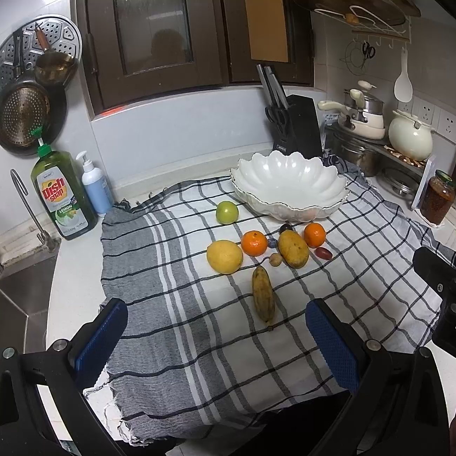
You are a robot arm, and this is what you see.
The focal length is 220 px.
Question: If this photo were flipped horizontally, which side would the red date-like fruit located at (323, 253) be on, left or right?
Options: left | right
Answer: left

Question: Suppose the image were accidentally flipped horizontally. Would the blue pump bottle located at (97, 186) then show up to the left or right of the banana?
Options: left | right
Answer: right

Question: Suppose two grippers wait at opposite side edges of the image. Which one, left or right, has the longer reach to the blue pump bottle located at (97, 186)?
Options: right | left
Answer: right

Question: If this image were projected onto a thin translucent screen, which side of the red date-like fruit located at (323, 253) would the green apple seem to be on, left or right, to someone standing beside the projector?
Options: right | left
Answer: left

